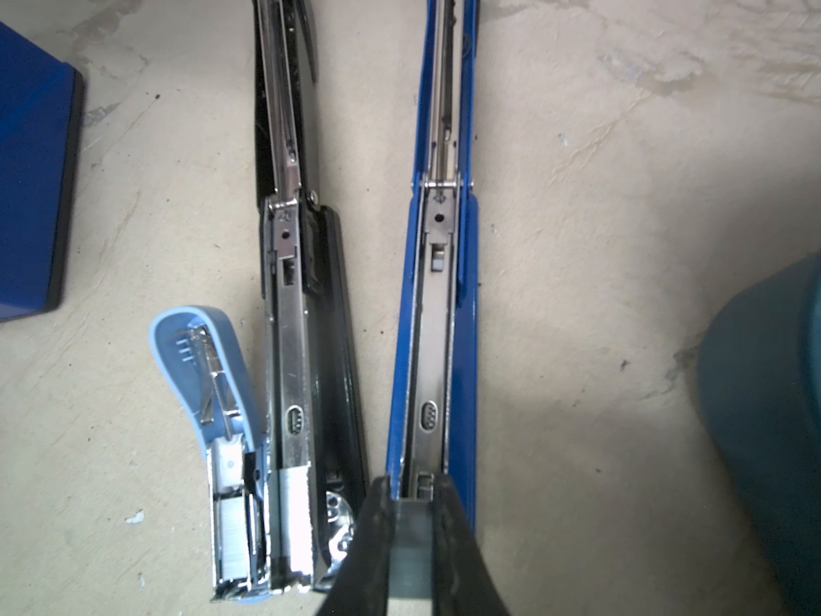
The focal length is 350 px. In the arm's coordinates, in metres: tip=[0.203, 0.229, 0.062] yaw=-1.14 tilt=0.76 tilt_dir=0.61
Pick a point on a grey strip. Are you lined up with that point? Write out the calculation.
Grey strip: at (412, 550)
Going straight down, the gripper lands at: (407, 501)
Error right in the picture ≈ 0.003 m
Error up in the picture ≈ -0.008 m
Picture right, in the arm's axes = (cos(yaw), sin(yaw)) = (cos(-1.14), sin(-1.14)) = (0.418, -0.909)
Picture up, in the arm's axes = (-sin(yaw), cos(yaw)) = (0.909, 0.418)
Move = error right × picture right + error up × picture up = 0.003 × (0.418, -0.909) + (-0.008) × (0.909, 0.418) = (-0.006, -0.006) m
Goal = tip + move = (0.203, 0.229) + (-0.006, -0.006) = (0.197, 0.223) m
Length of the move = √((-0.006)² + (-0.006)²) = 0.008 m
Lined up (within 0.02 m)? 0.008 < 0.02, so yes
